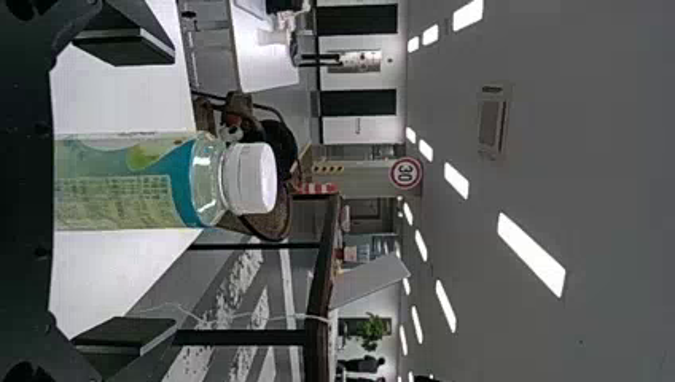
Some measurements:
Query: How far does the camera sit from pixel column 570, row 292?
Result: 2.67 m.
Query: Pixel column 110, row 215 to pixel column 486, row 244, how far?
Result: 4.56 m.
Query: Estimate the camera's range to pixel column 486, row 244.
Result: 4.27 m.
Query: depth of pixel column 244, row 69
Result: 1.10 m.
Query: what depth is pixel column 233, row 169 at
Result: 0.18 m.
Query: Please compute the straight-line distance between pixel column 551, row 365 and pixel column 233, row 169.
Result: 3.65 m.
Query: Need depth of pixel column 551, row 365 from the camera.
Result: 2.93 m.
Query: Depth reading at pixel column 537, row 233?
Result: 3.13 m.
